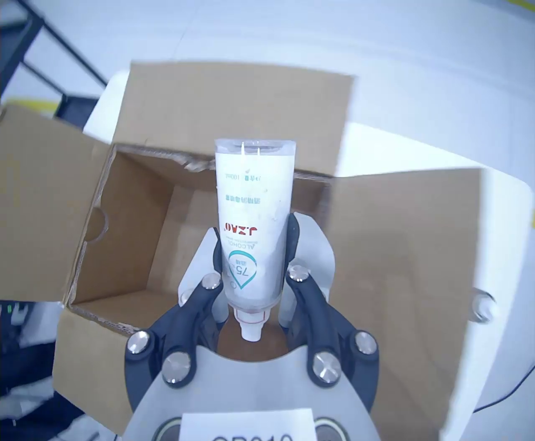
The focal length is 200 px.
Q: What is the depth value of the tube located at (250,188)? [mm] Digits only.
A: 90
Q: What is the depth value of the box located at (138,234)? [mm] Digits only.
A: 352
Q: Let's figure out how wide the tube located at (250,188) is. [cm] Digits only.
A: 3.4
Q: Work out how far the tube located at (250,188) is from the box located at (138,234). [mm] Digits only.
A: 344
